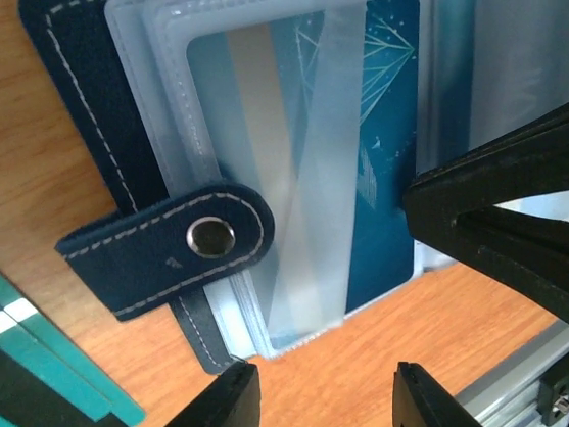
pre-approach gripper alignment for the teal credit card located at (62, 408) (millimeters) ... left by 71 and down by 14
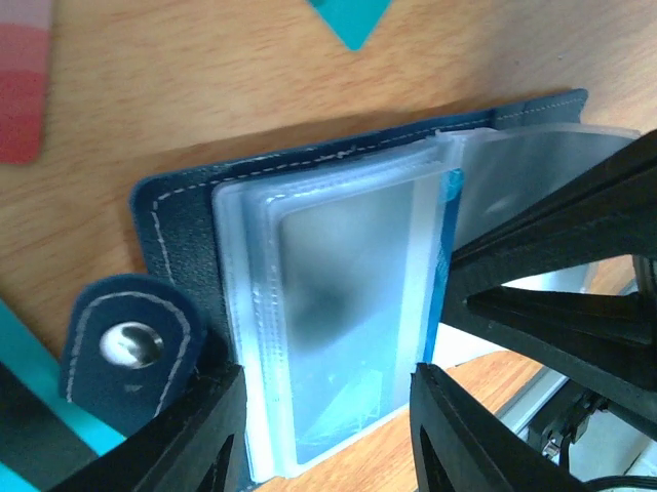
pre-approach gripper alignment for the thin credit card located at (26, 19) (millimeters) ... left by 44 and up by 76
